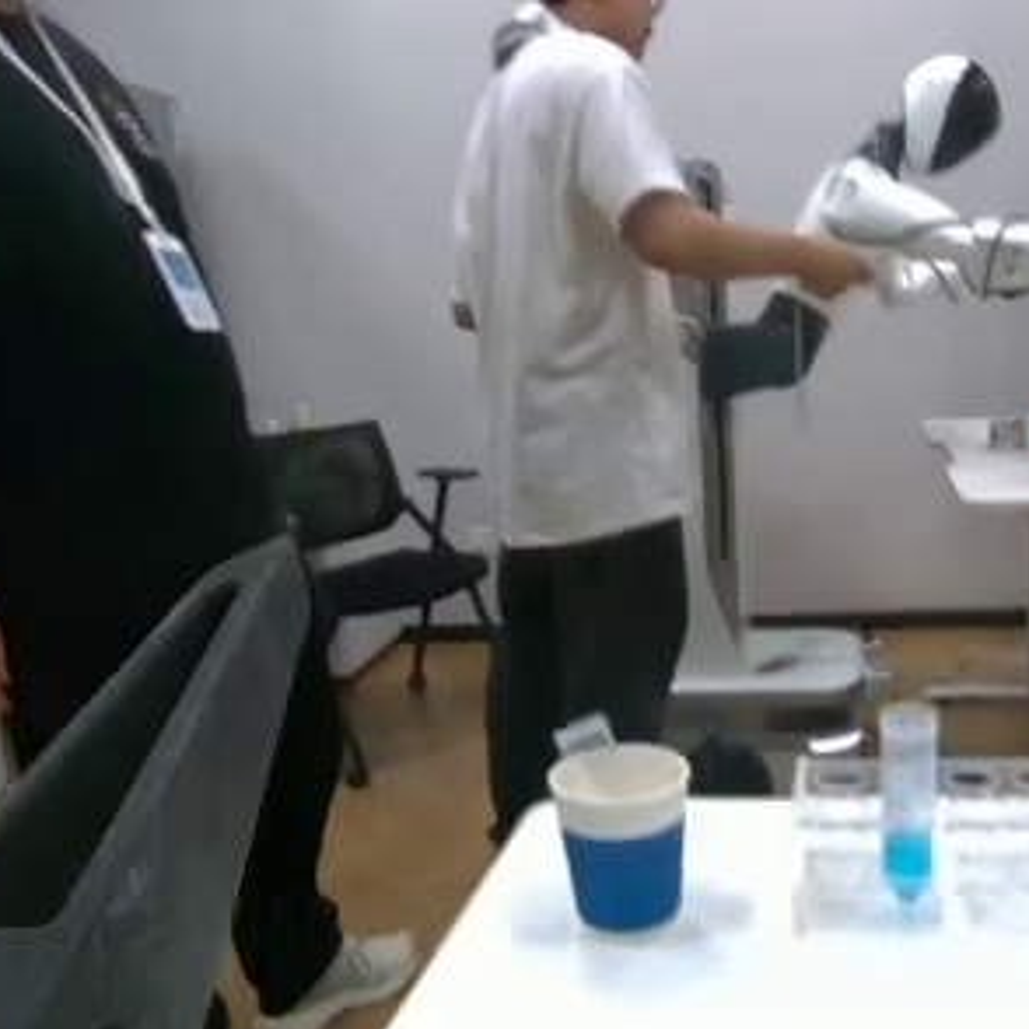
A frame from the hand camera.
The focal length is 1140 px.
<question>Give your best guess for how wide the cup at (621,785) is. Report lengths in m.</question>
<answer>0.064</answer>
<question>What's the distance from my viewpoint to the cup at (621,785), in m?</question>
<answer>0.640</answer>
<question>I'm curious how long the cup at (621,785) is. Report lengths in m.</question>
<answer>0.100</answer>
